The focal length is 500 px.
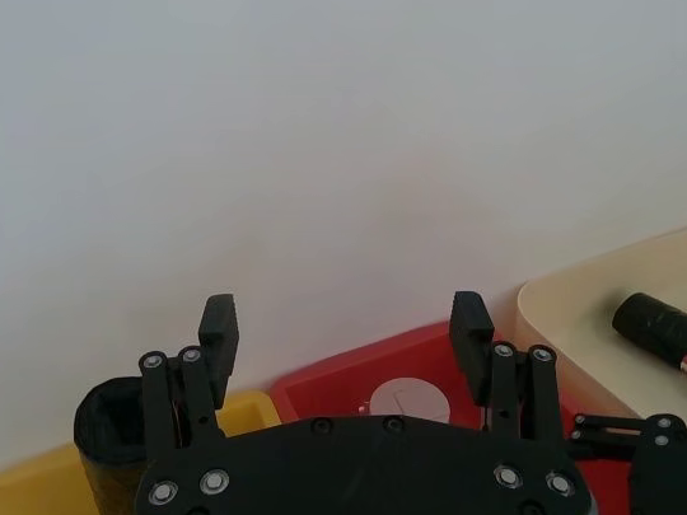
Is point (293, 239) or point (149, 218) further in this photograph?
point (293, 239)

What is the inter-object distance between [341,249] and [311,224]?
3.1 cm

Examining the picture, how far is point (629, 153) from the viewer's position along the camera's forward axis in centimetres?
41.3

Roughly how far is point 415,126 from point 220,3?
13.9cm

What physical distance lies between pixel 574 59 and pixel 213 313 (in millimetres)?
305

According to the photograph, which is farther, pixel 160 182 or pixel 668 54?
pixel 668 54

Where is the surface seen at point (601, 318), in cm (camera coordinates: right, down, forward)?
(26.1, 6.2, 51.0)

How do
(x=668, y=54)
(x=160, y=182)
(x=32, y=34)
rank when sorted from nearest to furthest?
(x=32, y=34) < (x=160, y=182) < (x=668, y=54)

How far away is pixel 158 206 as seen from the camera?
25.8cm

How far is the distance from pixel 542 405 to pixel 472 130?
0.797 feet

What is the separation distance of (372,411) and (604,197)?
27.8 cm

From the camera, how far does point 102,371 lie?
0.278m

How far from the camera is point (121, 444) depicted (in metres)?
0.200

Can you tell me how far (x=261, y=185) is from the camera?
0.925ft

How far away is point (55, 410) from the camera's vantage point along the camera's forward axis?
0.907 ft

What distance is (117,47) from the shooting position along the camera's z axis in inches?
8.64

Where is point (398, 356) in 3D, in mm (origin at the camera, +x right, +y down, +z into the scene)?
(42, 75, 377)

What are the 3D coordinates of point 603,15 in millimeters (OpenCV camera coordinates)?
(166, -155, 325)

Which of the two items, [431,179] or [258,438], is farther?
[431,179]

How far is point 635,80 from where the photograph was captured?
1.233ft

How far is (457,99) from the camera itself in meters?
0.326

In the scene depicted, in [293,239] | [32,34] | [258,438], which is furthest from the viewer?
[293,239]

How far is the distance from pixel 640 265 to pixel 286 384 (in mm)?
382
